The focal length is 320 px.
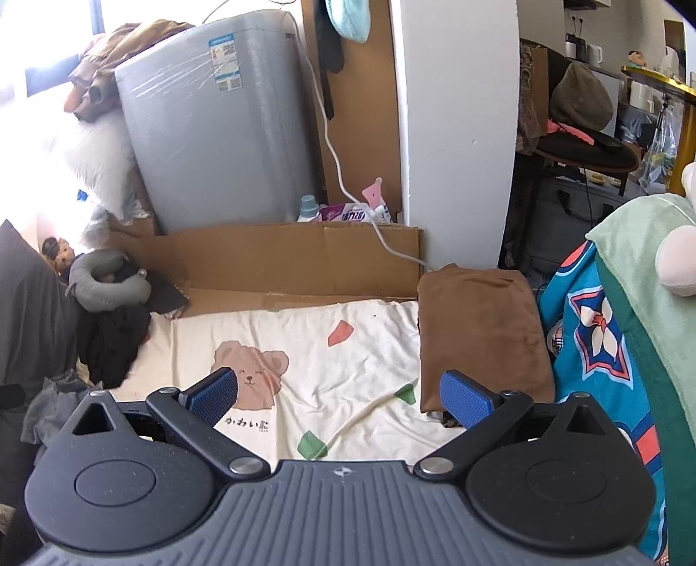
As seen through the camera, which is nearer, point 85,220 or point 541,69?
point 541,69

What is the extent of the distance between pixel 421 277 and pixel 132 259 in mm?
905

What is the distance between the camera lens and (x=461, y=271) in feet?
2.249

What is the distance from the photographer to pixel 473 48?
0.428m

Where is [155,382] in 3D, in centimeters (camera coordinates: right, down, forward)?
(-47.0, 21.4, 68.3)

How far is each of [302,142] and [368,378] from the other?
0.682 m

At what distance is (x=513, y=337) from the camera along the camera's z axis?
0.568 meters

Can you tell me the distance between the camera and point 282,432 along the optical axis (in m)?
0.577

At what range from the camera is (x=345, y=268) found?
813 millimetres

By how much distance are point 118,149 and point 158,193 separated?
19.6 centimetres

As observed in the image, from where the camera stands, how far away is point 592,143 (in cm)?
61.7

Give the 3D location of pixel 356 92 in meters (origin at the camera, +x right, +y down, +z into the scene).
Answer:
(0.030, -0.557, 0.767)

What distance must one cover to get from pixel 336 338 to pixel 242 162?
0.487 m

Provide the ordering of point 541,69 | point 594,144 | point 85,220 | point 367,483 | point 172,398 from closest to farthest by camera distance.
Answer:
point 367,483 < point 172,398 < point 541,69 < point 594,144 < point 85,220

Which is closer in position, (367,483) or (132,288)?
(367,483)

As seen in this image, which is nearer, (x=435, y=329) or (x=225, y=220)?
(x=435, y=329)

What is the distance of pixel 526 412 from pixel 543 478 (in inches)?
1.16

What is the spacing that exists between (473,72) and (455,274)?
1.407 ft

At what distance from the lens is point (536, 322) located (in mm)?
579

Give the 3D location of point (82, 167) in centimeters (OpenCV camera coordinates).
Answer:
(-76.0, -37.0, 65.1)

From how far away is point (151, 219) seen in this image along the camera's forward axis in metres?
0.823

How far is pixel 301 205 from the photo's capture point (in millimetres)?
841

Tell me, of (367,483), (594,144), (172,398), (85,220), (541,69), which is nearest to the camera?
(367,483)
